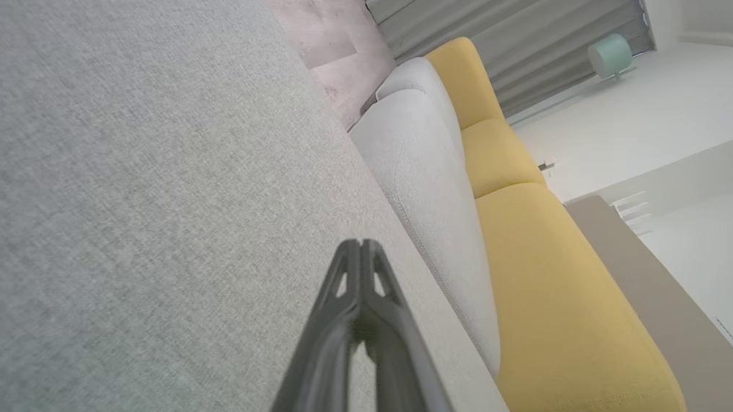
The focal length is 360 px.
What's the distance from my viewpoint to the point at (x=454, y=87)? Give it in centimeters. 270.1 cm.
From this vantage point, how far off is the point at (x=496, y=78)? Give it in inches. Looks like 134.4 in.
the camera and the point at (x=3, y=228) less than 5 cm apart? No.
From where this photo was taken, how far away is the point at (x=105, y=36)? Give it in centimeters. 15.3 cm or so.
